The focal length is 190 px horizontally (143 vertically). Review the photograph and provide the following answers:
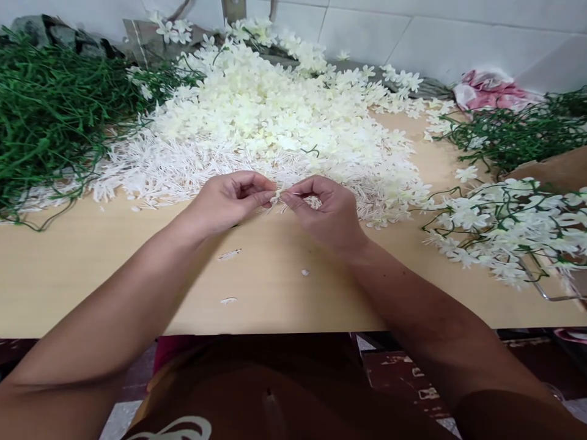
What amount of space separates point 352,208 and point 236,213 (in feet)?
0.36

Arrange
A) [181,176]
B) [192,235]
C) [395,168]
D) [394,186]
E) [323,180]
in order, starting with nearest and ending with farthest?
[192,235] < [323,180] < [181,176] < [394,186] < [395,168]

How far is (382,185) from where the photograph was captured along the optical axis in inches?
12.12

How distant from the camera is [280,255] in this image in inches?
10.03

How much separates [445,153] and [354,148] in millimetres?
212

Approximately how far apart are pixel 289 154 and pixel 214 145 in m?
0.12

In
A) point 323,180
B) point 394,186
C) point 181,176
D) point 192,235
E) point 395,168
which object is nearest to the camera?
point 192,235

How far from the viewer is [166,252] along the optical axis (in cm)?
15.9

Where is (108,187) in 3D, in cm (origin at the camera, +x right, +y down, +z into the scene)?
(-26.0, -6.0, 24.9)

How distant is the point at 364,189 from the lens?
31.1cm

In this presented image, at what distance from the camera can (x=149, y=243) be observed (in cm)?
16.2

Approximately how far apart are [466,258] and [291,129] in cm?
35.8

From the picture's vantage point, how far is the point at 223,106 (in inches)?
11.13

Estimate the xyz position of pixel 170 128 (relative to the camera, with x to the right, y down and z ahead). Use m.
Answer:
(-0.185, -0.181, 0.275)

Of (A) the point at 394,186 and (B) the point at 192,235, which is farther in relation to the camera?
(A) the point at 394,186

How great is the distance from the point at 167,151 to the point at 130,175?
71 mm

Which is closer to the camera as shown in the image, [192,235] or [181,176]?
[192,235]

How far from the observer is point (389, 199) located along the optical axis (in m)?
0.30

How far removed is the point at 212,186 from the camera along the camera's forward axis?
6.86 inches

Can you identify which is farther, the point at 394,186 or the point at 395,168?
the point at 395,168

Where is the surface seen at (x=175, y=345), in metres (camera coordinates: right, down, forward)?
(-0.202, 0.285, 0.311)

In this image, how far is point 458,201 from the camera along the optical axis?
31.5cm

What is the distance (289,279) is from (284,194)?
0.14 m
